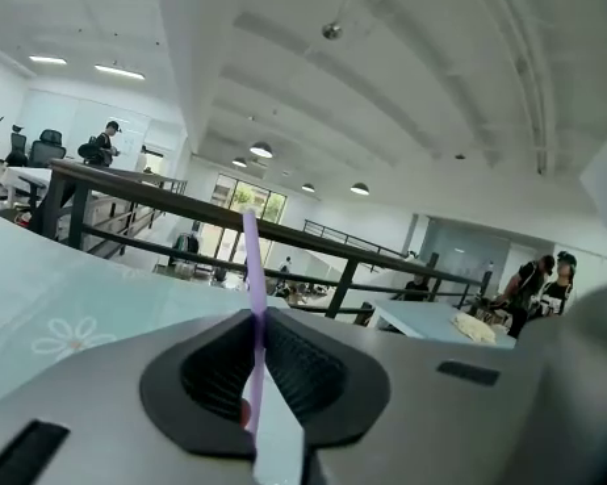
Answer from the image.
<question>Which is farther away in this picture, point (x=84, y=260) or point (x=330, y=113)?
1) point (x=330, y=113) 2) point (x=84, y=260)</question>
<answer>1) point (x=330, y=113)</answer>
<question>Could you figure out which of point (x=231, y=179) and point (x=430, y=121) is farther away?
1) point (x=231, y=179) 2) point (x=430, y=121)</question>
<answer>1) point (x=231, y=179)</answer>
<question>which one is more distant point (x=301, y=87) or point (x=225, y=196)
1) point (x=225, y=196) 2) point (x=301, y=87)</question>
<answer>1) point (x=225, y=196)</answer>
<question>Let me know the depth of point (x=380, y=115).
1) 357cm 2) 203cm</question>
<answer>1) 357cm</answer>
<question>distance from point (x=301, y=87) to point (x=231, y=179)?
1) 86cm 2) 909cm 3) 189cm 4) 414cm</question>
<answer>4) 414cm</answer>
